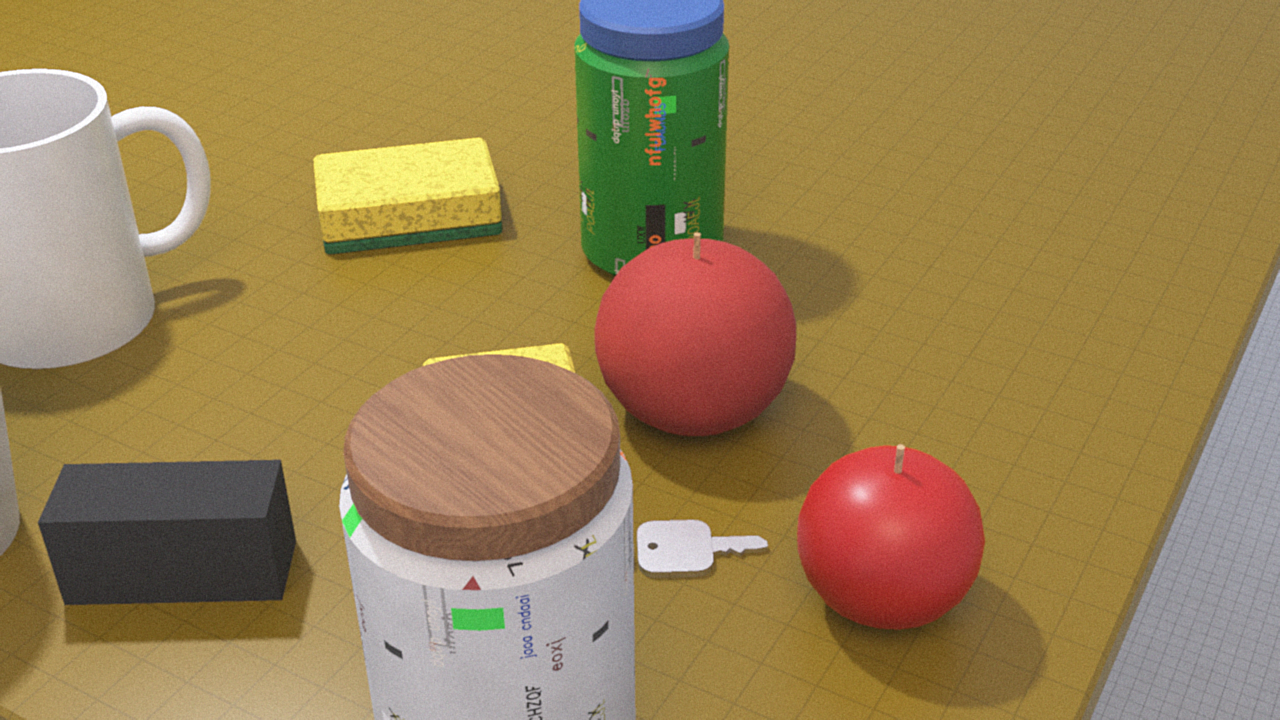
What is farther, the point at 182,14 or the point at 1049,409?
the point at 182,14

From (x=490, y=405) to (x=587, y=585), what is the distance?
0.055 metres

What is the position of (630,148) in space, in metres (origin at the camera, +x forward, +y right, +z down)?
(0.640, -0.004, -0.091)

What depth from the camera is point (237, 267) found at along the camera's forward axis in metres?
0.699

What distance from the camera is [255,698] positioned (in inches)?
19.08

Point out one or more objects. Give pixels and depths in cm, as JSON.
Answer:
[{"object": "jar", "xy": [650, 125], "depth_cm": 63.2}, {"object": "sponge", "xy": [407, 195], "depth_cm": 70.1}]

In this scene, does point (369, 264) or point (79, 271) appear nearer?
point (79, 271)

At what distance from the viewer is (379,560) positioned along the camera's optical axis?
0.379 m

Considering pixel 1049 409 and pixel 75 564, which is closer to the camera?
pixel 75 564

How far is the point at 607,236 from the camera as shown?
67.2 centimetres

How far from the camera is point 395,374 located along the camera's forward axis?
0.629 meters

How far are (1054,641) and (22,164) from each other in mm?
425

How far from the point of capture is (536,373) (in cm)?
41.1

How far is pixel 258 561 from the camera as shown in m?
0.510

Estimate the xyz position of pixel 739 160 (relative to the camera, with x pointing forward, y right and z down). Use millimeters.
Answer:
(782, 52, -105)

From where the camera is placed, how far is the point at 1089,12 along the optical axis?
939 millimetres

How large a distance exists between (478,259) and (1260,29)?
0.528 m

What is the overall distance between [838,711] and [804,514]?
0.212ft
